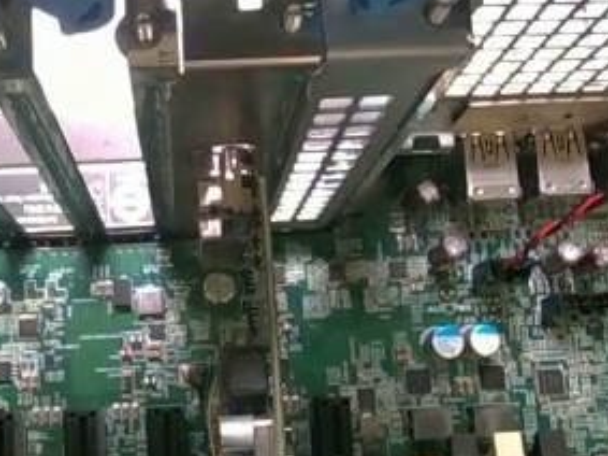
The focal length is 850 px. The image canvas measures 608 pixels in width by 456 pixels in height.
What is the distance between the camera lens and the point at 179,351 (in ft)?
0.699

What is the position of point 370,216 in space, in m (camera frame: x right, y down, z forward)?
(0.017, -0.003, 0.227)

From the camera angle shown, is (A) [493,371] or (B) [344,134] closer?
(B) [344,134]

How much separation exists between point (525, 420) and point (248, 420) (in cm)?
10.1

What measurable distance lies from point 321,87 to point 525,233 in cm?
11.9

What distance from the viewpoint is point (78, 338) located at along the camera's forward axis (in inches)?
8.27

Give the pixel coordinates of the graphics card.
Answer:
(271, 366)

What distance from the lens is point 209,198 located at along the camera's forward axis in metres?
0.172

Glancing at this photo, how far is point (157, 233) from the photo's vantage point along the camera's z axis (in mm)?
213

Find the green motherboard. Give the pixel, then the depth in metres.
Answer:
[46,345], 0.209 metres

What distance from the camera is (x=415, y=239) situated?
0.227 meters

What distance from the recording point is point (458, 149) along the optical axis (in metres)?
0.218

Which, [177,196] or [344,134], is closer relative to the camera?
[344,134]

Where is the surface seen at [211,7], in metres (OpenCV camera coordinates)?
(-0.013, -0.030, 0.115)

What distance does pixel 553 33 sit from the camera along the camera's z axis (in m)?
0.168

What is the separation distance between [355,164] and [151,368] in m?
0.080

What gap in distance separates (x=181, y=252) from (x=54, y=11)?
11.9cm

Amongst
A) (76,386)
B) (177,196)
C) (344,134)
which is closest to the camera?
(344,134)

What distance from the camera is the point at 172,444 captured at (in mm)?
205
